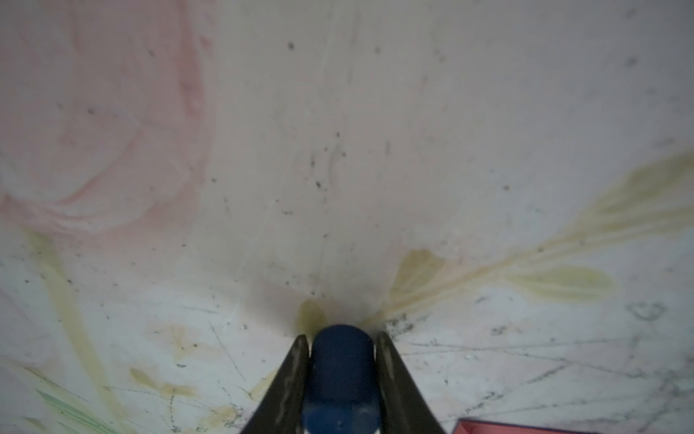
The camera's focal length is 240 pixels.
lens-to-navy cap at pixel column 342, row 368 distance ... 79 millimetres
measured depth of point column 95, row 295 ... 100 millimetres
point column 77, row 266 observed depth ... 92 millimetres
point column 365, row 185 or point column 253, row 377 farther away ... Point column 253, row 377
